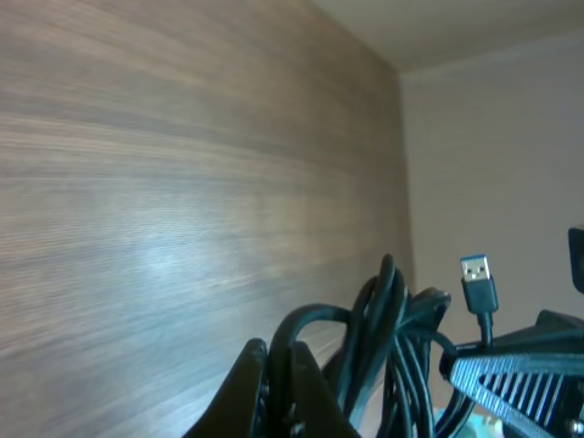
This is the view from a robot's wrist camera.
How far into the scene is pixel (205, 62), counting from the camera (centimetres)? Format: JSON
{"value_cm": 39.9}
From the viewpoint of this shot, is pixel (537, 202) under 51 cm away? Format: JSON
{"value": false}
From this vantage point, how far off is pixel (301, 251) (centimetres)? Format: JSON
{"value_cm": 52.9}
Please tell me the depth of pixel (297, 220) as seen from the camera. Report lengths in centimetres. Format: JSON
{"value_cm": 52.5}
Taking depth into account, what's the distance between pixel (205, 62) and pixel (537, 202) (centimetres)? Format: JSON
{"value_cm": 71.7}
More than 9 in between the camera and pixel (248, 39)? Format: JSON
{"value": true}
